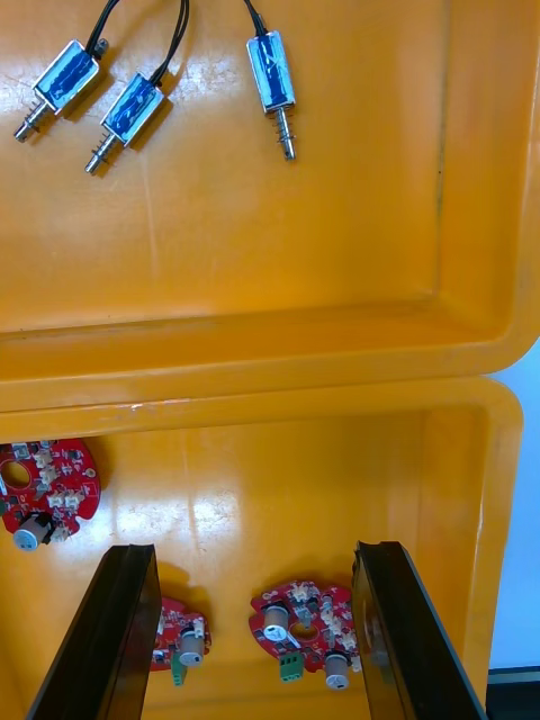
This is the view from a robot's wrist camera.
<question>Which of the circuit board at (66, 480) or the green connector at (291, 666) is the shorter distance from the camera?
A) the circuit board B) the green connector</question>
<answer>A) the circuit board</answer>
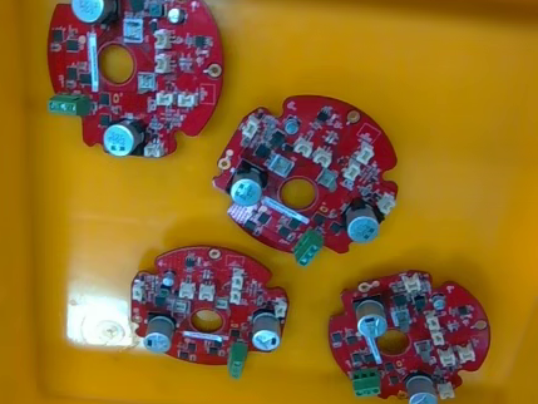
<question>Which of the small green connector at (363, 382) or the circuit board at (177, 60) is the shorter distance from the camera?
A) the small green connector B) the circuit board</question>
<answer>B) the circuit board</answer>
